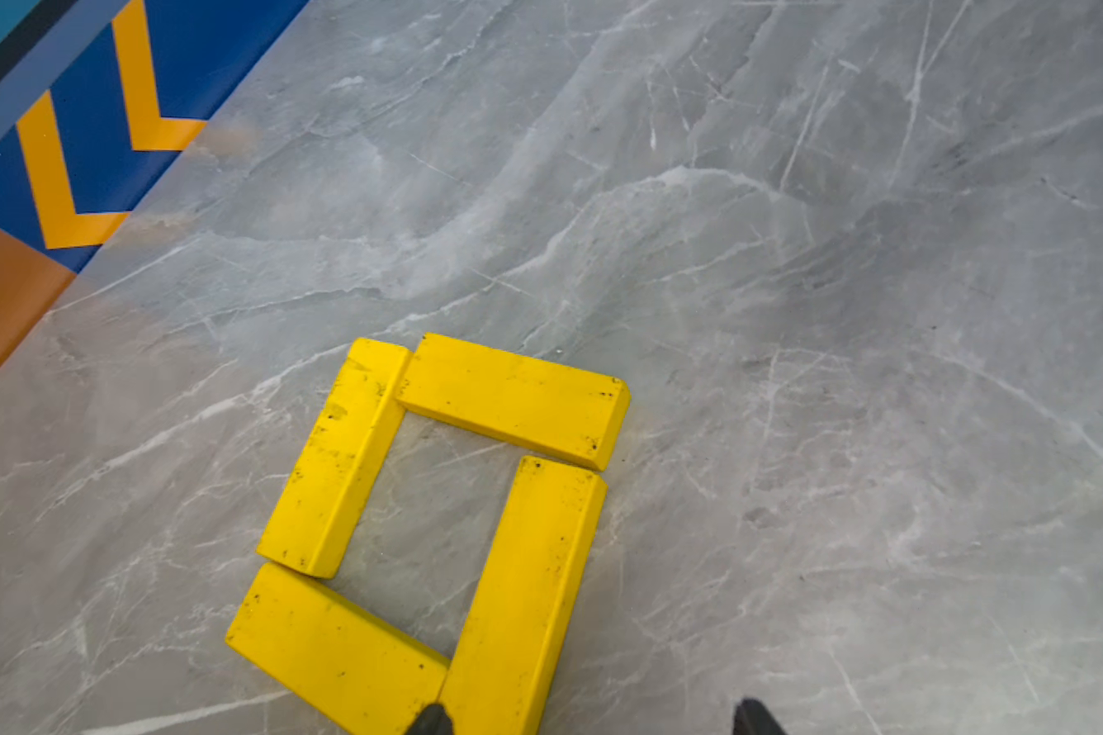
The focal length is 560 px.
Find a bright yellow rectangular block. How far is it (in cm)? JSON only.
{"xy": [323, 500], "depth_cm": 21.4}
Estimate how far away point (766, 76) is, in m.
0.248
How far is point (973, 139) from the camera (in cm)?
20.8
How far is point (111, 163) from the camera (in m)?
0.376
